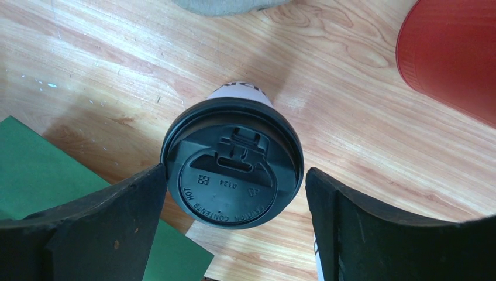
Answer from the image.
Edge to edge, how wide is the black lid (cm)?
7.6 cm
